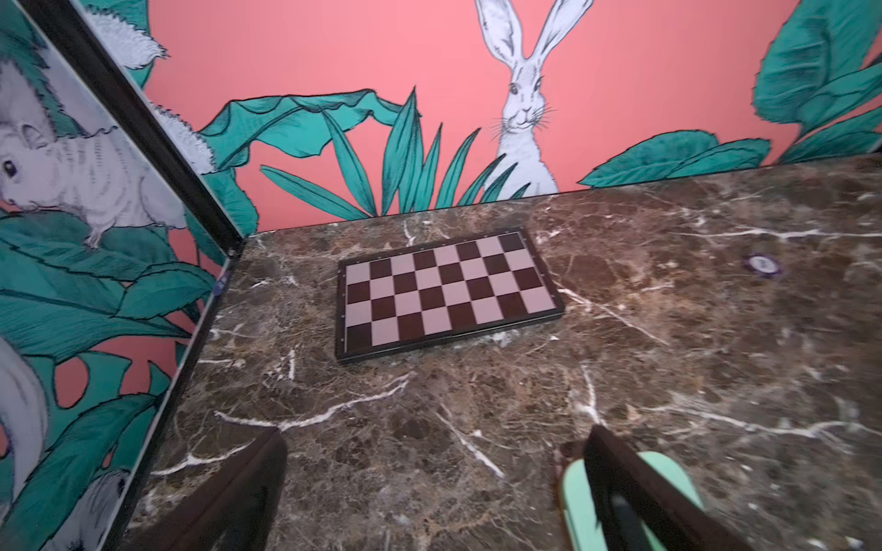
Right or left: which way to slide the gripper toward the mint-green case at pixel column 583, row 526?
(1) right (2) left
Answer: 1
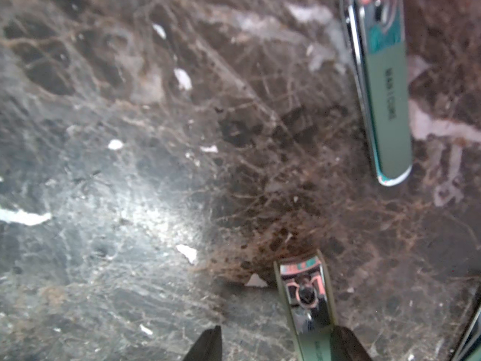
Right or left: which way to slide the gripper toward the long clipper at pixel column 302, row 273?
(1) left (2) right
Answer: 2
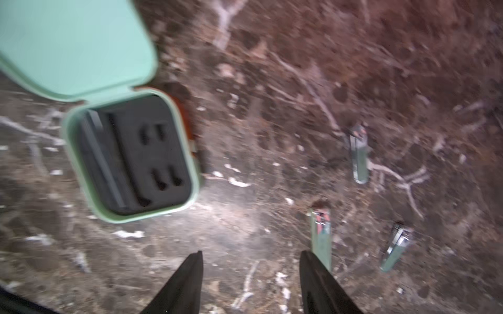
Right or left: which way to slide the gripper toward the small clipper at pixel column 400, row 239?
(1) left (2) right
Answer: 2
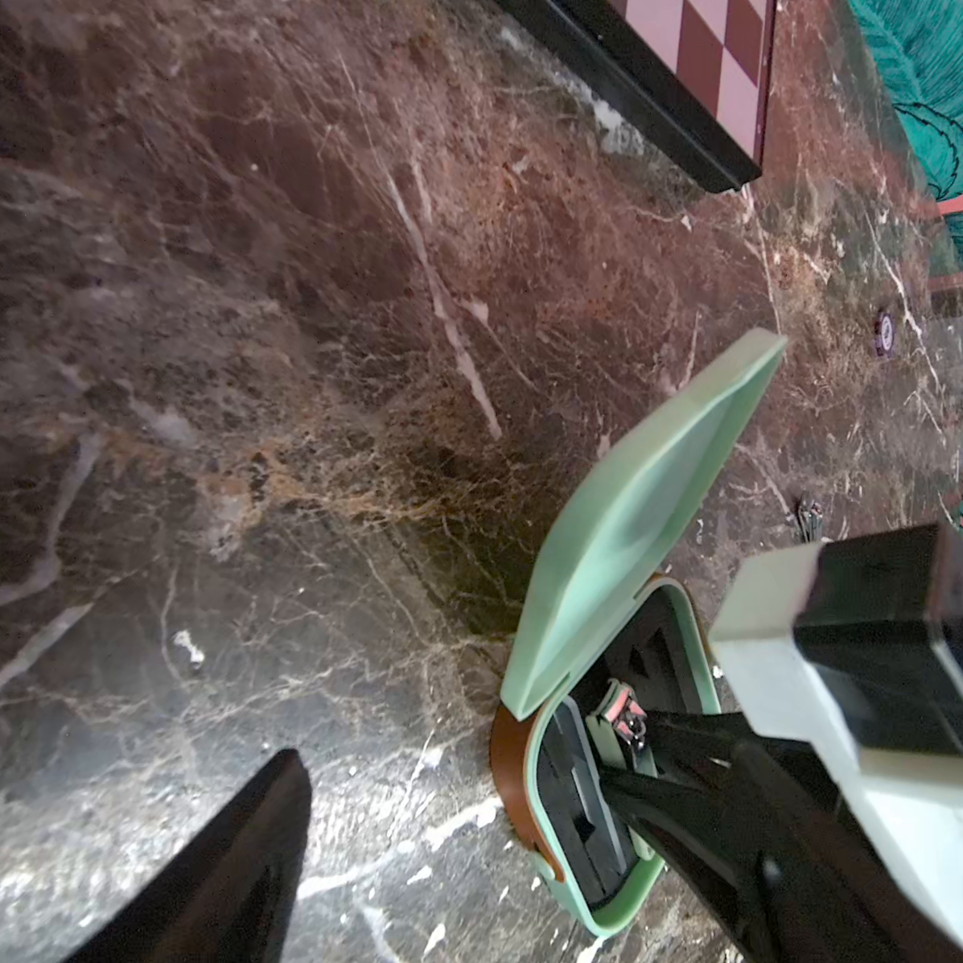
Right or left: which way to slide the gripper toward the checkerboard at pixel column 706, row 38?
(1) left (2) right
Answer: 2
